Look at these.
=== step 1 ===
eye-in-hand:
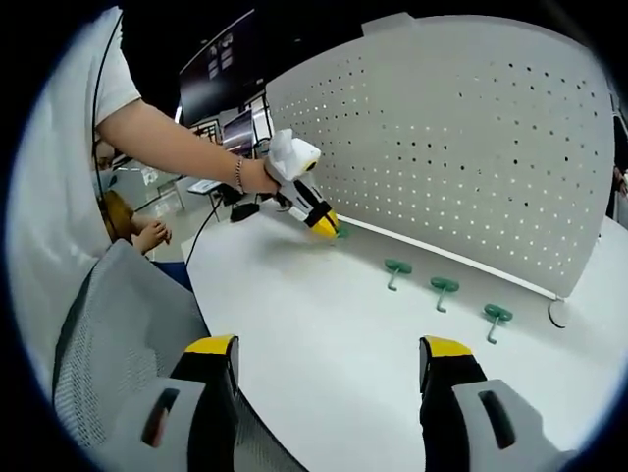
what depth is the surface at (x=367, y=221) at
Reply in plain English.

In camera coordinates, the surface at (x=367, y=221) has a depth of 0.425 m.

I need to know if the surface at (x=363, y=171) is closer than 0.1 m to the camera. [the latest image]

nope

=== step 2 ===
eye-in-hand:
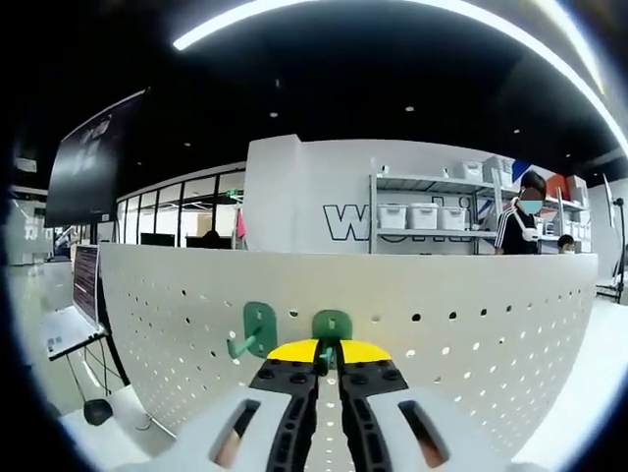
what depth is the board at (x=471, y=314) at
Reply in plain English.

The range from the camera to the board at (x=471, y=314) is 0.106 m.

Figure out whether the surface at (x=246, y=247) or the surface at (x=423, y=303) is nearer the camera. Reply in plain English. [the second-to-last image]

Looking at the surface at (x=423, y=303) and the surface at (x=246, y=247), what sits nearer the lens is the surface at (x=423, y=303).

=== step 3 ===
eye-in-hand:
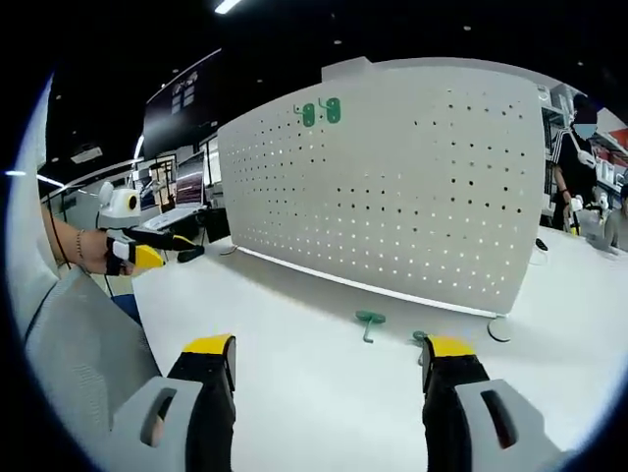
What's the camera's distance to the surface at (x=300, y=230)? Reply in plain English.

From the lens, the surface at (x=300, y=230) is about 0.422 m away.

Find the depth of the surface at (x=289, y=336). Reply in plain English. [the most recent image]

The picture puts the surface at (x=289, y=336) at a depth of 0.276 m.

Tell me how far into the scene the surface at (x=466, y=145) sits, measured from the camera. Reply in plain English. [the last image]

The depth of the surface at (x=466, y=145) is 0.204 m.

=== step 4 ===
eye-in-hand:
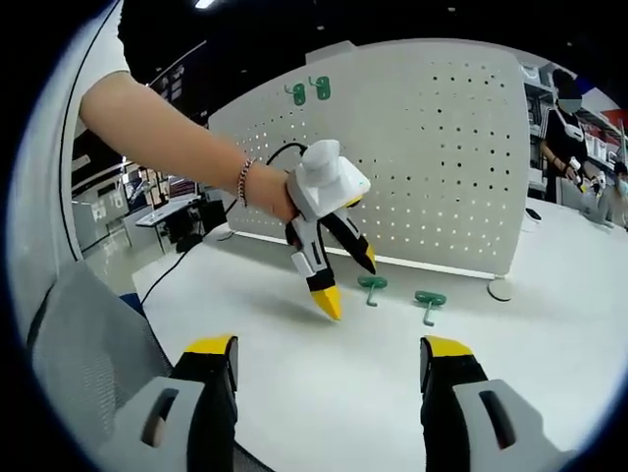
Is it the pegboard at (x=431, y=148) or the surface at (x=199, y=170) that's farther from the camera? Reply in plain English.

When the pegboard at (x=431, y=148) and the surface at (x=199, y=170) are compared by camera distance, the farther is the pegboard at (x=431, y=148).

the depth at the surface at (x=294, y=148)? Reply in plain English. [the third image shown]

The distance between the camera and the surface at (x=294, y=148) comes out to 0.358 m.

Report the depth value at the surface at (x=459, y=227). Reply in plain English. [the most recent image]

The estimated depth of the surface at (x=459, y=227) from the camera is 0.273 m.

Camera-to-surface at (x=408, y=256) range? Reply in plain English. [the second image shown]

Along the camera's viewing axis, the surface at (x=408, y=256) is 0.114 m out.

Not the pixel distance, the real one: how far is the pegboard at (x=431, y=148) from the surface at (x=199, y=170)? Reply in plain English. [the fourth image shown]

The vector from the pegboard at (x=431, y=148) to the surface at (x=199, y=170) has a length of 0.307 m.

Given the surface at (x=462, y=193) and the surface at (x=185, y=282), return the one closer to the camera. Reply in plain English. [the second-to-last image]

Weighing the surface at (x=462, y=193) against the surface at (x=185, y=282) for camera distance, the nearer is the surface at (x=462, y=193).

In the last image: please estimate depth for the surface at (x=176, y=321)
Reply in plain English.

The z-distance from the camera to the surface at (x=176, y=321) is 0.265 m.

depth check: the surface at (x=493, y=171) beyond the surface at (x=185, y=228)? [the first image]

nope

